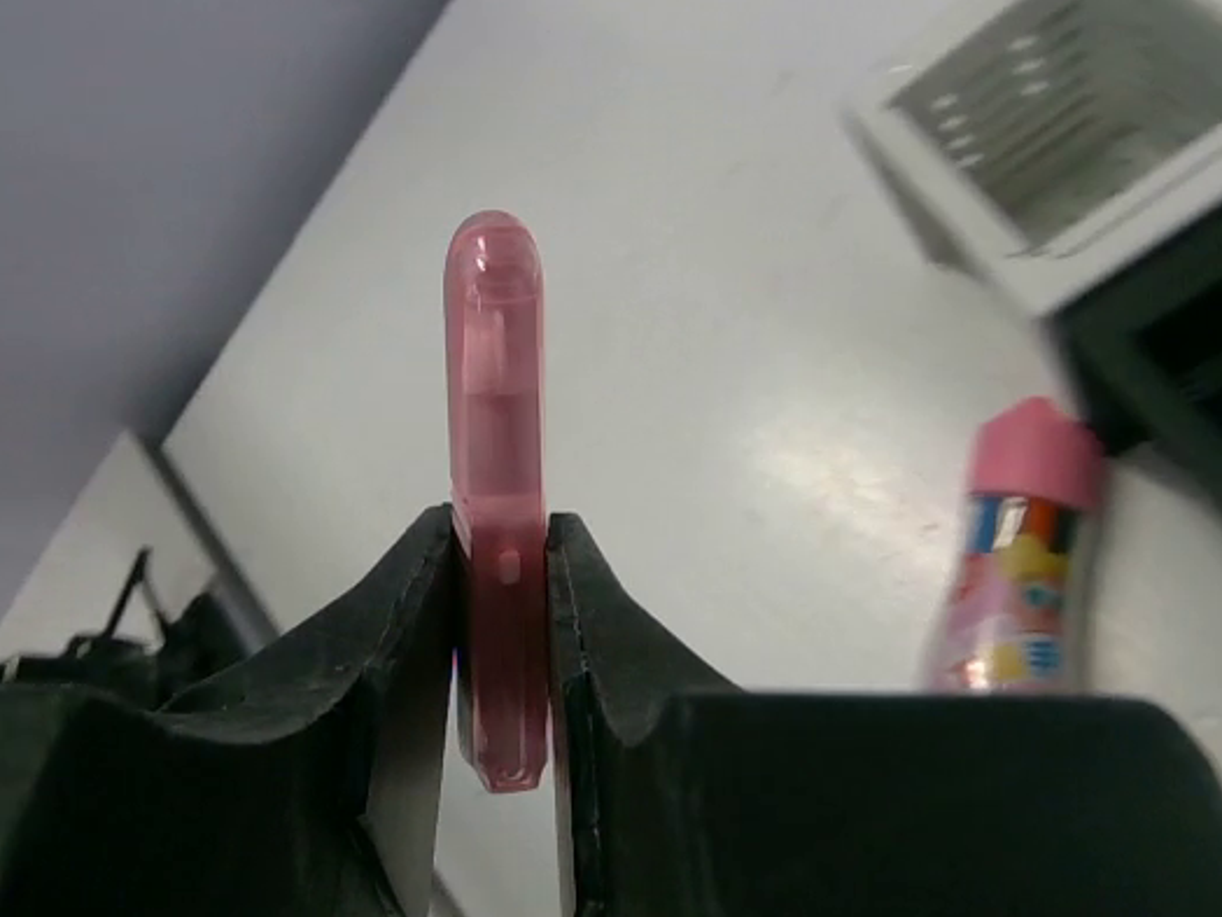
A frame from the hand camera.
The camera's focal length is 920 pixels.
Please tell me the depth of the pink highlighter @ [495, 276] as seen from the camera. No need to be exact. 11 centimetres.
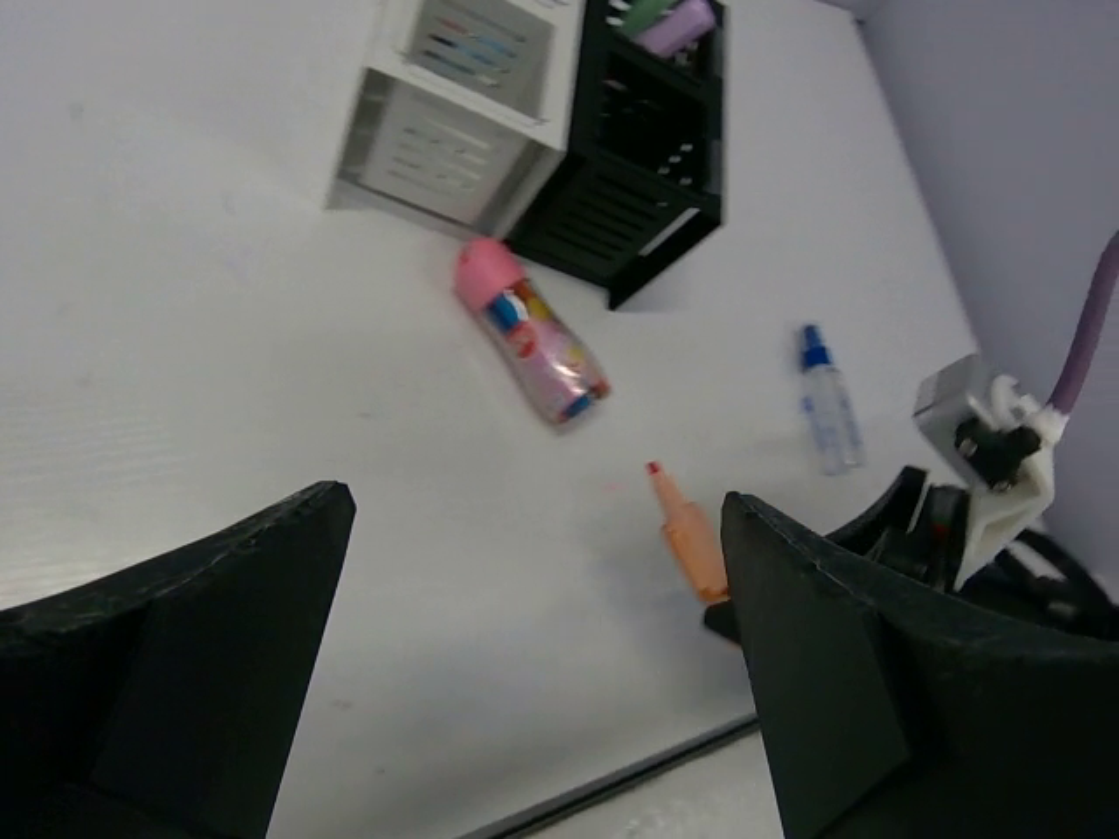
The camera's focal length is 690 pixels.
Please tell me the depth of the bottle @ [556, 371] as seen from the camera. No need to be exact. 43 centimetres.
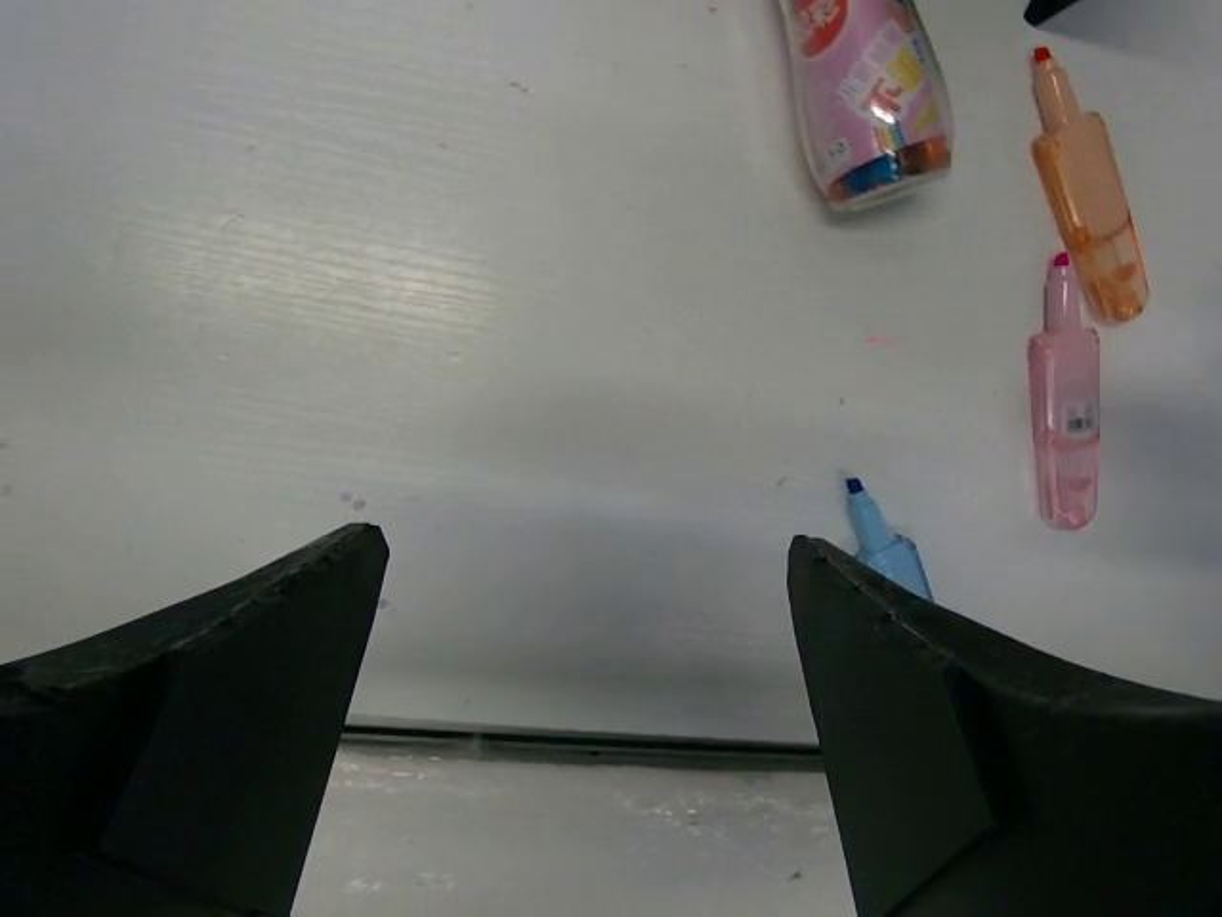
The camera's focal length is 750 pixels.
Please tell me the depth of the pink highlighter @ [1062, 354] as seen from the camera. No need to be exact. 30 centimetres.
